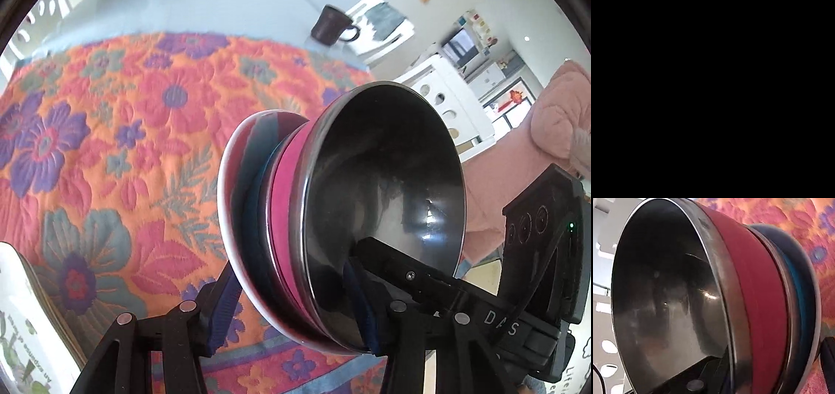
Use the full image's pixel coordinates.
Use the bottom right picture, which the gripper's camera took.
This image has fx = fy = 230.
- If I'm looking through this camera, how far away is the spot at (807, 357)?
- 92mm
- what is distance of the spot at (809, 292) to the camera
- 97mm
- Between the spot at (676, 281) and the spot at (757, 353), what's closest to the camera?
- the spot at (757, 353)
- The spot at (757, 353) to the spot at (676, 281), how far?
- 97mm
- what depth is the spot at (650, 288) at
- 157mm
